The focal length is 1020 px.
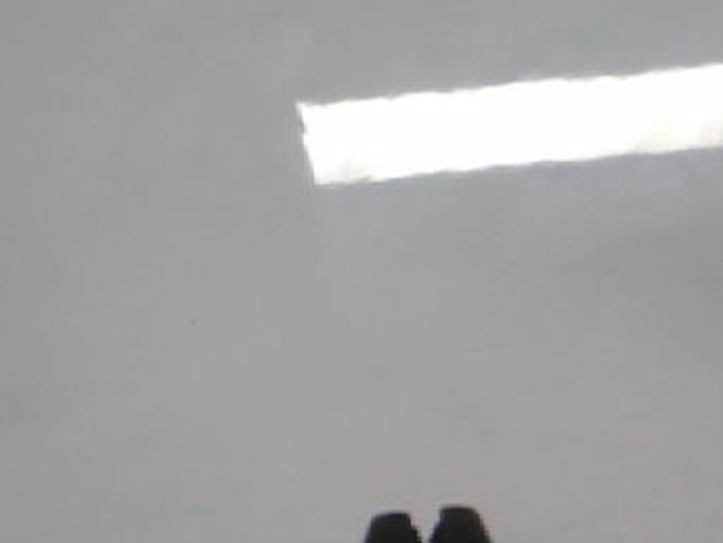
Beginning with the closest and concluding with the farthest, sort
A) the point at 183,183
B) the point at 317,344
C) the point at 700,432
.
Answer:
the point at 700,432 < the point at 317,344 < the point at 183,183

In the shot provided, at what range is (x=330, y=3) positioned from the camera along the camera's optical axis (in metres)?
0.330

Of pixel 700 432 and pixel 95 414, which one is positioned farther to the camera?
pixel 95 414

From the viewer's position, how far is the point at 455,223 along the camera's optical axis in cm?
29.7

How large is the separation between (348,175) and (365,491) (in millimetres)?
94

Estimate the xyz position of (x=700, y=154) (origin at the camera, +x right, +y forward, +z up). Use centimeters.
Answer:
(9.8, 29.2, 3.4)

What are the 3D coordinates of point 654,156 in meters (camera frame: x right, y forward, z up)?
(0.085, 0.294, 0.033)

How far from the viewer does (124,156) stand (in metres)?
0.323

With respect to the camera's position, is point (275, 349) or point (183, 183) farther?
point (183, 183)

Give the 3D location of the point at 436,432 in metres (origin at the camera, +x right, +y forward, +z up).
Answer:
(0.021, 0.277, -0.044)

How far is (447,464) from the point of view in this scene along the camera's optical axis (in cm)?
27.3

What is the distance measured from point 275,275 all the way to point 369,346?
3.6 centimetres

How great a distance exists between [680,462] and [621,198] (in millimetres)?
77

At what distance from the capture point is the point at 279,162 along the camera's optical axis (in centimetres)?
31.4

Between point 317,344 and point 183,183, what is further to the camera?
point 183,183

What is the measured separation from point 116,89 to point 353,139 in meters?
0.079

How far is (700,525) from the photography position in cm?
25.7

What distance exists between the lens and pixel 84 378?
0.986 ft

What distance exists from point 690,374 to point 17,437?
0.189m

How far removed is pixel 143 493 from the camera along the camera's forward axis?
0.936ft

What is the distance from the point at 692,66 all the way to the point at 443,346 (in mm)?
113

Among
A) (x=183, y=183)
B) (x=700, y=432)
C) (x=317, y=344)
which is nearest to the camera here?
(x=700, y=432)

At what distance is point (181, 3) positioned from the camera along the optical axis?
33.9 cm
